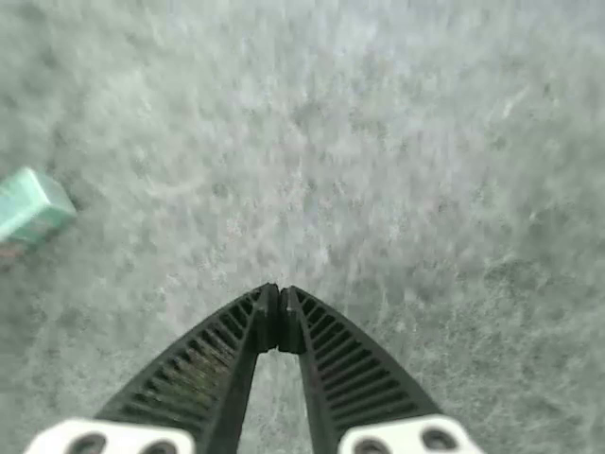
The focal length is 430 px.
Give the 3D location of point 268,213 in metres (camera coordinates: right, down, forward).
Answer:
(-0.016, -0.005, 0.156)

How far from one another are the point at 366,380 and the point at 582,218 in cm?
10.7

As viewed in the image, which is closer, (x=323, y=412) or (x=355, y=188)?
(x=323, y=412)

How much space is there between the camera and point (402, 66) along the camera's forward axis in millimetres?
163

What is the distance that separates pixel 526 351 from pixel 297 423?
0.080 metres

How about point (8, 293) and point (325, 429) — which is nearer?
point (325, 429)

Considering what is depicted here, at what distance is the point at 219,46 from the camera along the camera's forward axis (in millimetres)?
169

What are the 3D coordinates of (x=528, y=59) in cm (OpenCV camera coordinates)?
(8.2, -6.4, 16.2)

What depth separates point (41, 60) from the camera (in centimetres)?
17.3

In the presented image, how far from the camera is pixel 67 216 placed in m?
0.158

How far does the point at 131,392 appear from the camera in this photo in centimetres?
8.4

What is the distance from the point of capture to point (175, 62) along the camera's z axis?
0.169m

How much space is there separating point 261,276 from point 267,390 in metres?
0.038

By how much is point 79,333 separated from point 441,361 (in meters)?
0.126

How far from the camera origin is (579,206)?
0.150 meters

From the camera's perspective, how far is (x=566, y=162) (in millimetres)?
154

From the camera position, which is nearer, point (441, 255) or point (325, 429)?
point (325, 429)
